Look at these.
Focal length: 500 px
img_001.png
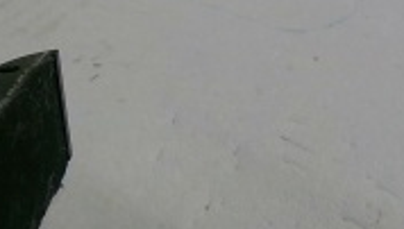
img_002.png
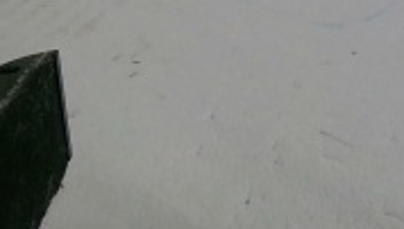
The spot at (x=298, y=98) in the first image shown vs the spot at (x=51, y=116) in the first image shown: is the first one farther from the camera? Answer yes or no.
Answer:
Yes
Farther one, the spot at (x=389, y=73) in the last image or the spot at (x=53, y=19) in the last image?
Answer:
The spot at (x=53, y=19) in the last image
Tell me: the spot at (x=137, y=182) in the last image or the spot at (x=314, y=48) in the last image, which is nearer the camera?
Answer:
The spot at (x=137, y=182) in the last image
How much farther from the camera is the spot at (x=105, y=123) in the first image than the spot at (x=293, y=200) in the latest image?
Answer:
2.6cm
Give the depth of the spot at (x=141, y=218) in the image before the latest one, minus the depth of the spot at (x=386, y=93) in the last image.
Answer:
-3.9cm
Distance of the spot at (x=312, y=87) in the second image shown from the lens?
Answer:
20.5cm
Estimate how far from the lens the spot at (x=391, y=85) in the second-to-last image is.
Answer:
21.2cm
